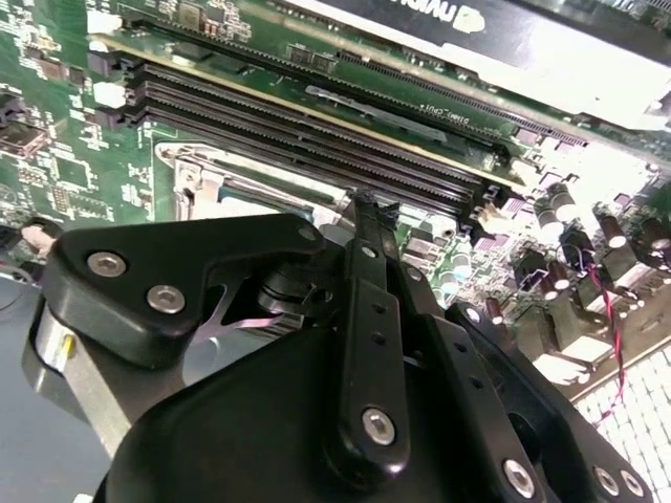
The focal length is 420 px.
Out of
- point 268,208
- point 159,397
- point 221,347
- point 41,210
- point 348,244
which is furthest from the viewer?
point 221,347

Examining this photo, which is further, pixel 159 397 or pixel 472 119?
pixel 472 119

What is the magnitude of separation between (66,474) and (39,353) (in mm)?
157

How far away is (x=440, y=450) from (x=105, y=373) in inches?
2.28

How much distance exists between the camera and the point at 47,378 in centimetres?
8.0

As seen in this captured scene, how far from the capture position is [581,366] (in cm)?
18.6

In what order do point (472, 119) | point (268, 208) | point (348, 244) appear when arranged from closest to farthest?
point (348, 244) < point (472, 119) < point (268, 208)

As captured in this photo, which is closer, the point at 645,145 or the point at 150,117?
the point at 645,145

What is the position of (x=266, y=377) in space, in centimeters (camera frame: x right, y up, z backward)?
(-1.1, -2.2, -7.1)

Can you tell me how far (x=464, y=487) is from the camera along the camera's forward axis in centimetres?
6.6

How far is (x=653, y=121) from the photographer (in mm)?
73

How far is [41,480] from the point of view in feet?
0.617

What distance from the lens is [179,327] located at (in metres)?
0.069

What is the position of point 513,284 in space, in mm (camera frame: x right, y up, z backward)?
(85, -17, -197)

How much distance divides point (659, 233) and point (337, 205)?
0.415ft

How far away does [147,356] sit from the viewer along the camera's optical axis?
0.069 metres

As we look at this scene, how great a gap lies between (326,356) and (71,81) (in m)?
0.153

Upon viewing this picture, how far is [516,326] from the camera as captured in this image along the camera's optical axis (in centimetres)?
21.4

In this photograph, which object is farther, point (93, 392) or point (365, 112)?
point (365, 112)

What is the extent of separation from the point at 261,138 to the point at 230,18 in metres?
0.043

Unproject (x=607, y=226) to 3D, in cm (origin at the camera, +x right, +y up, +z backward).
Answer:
(10.8, 0.9, -16.3)

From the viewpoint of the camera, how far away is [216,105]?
0.501ft

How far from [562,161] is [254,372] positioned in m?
0.139
